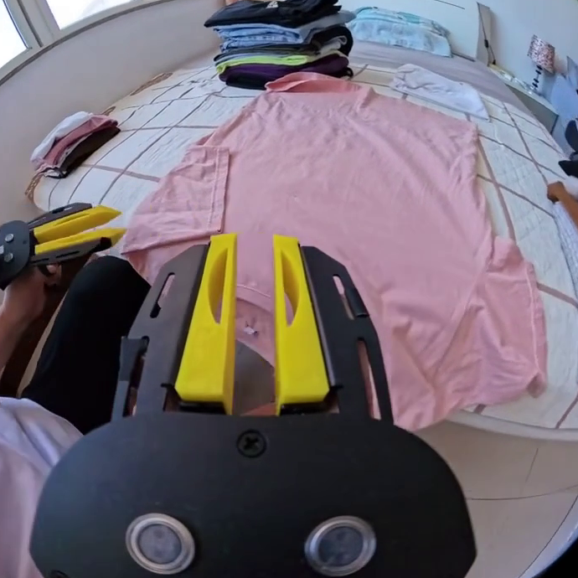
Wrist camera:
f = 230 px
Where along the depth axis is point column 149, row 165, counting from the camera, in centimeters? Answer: 40.7 centimeters
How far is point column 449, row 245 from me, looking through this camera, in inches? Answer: 10.5 inches
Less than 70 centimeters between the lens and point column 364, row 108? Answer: yep
